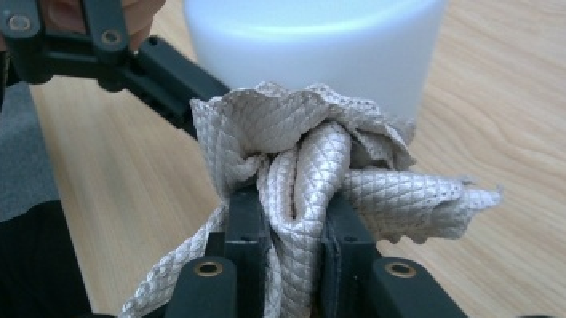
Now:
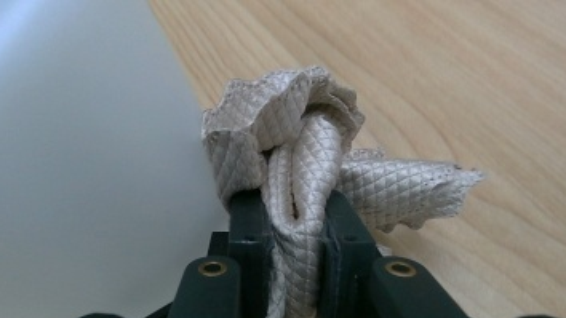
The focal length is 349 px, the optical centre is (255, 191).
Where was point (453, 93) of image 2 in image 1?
[485, 89]
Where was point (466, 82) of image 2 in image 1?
[492, 82]
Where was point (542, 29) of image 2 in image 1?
[534, 52]
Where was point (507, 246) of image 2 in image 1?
[549, 173]
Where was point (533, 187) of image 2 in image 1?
[556, 139]
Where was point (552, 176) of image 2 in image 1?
out of view
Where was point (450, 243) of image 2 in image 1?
[510, 174]
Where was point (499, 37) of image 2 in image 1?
[507, 56]
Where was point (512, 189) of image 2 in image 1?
[542, 141]
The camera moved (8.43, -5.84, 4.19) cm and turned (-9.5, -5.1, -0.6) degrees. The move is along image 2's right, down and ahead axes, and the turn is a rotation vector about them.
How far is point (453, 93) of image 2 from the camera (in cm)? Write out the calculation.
Same point in image 1: (485, 89)
Lens distortion: small
Without the rotation = (485, 89) rotated by (9.5, 5.1, 0.6) degrees = (552, 15)
Disparity in x = 552 − 453 = 99 px
Pixels from centre = 552 − 255 = 297 px
Depth = (focal length × move right − pixels from centre × move ahead) ÷ disparity = (349 × 8.43 − 297 × 4.19) ÷ 99 = (2942.07 − 1244.43) ÷ 99 = 1697.64 ÷ 99 = 17.1 cm
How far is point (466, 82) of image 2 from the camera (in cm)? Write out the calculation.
Same point in image 1: (492, 82)
Lens distortion: small
Without the rotation = (492, 82) rotated by (9.5, 5.1, 0.6) degrees = (562, 7)
Disparity in x = 562 − 466 = 96 px
Pixels from centre = 562 − 255 = 307 px
Depth = (focal length × move right − pixels from centre × move ahead) ÷ disparity = (349 × 8.43 − 307 × 4.19) ÷ 96 = (2942.07 − 1286.33) ÷ 96 = 1655.74 ÷ 96 = 17.2 cm
